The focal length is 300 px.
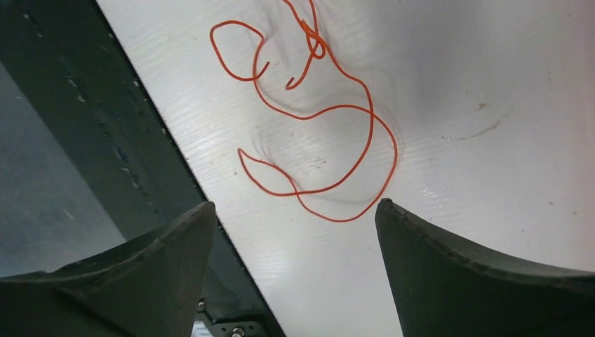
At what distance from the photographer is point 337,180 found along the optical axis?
0.24 m

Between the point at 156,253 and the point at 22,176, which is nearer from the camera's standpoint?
the point at 156,253

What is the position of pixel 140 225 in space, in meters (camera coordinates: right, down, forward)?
(-0.170, 0.059, 0.326)

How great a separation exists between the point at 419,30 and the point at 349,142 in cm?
8.5

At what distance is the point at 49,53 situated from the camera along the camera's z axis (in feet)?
0.86

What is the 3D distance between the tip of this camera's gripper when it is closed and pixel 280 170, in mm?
102

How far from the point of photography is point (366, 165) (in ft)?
0.75

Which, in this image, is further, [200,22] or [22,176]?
[22,176]

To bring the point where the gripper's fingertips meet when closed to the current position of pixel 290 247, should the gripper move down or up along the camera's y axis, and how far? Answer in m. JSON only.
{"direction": "down", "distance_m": 0.053}

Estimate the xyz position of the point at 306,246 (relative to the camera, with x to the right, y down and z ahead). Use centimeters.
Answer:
(0.8, 6.8, 27.6)

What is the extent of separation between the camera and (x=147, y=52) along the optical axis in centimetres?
23.6

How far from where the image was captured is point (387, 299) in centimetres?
27.8

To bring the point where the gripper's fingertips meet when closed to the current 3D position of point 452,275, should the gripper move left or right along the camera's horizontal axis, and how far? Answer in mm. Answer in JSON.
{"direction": "right", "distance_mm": 41}

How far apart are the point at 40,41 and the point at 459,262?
0.35 m

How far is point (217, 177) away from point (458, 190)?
0.20 metres

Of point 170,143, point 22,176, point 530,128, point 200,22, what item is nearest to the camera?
point 530,128

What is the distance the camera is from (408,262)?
107 millimetres

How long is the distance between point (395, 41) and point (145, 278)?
184 mm

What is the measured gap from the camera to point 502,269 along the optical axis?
67 mm

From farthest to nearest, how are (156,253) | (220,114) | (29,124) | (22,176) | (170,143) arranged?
(22,176), (29,124), (170,143), (220,114), (156,253)

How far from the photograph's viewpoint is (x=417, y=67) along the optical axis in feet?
0.63

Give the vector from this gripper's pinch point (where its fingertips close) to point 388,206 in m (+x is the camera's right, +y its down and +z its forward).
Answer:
(0.041, -0.002, -0.017)

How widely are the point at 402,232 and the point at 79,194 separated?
35.6 cm

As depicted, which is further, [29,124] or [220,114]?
[29,124]

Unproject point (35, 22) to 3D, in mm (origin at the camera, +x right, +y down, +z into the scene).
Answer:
(-220, -125, 252)

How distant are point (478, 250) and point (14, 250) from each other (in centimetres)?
57.0

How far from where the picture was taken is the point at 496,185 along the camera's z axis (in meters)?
0.21
